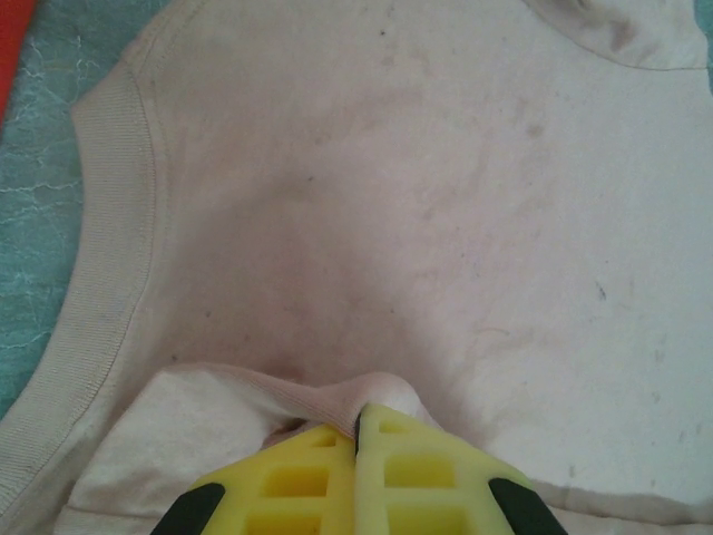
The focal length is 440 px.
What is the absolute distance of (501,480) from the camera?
6.2 centimetres

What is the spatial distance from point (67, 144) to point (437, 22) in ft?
0.52

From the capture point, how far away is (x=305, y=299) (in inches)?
7.56

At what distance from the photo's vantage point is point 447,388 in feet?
0.76

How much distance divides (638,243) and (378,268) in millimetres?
180

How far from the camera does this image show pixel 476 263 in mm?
224

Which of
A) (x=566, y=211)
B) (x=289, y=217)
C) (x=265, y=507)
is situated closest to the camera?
(x=265, y=507)

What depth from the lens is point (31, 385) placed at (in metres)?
0.16

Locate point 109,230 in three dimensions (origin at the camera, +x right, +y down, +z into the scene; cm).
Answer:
(-8.8, -1.4, 15.8)

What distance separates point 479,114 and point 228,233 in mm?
131

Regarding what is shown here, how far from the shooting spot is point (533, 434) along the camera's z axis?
0.26m

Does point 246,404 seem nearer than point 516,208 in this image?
Yes

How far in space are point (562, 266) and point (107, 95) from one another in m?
0.23

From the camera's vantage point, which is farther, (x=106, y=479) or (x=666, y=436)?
(x=666, y=436)

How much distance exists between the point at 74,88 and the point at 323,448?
14.7 cm

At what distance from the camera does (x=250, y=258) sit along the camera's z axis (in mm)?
180

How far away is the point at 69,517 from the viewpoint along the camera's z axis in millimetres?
163

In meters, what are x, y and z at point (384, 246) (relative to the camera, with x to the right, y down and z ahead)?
(0.016, -0.010, 0.202)

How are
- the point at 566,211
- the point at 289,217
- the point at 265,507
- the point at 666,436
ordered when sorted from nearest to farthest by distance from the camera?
the point at 265,507 < the point at 289,217 < the point at 566,211 < the point at 666,436

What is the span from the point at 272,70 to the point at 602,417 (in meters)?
0.28

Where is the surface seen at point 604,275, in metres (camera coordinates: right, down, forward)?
(0.153, 0.004, 0.262)

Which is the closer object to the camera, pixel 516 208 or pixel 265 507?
pixel 265 507

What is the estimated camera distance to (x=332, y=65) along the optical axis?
0.18m
